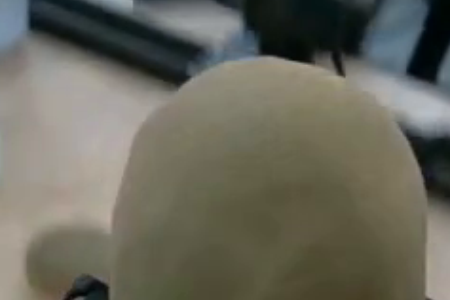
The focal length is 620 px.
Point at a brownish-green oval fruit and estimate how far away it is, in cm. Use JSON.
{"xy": [266, 268], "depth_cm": 7.9}
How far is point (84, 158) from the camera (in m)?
0.544
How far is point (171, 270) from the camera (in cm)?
8.0
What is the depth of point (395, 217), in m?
0.081
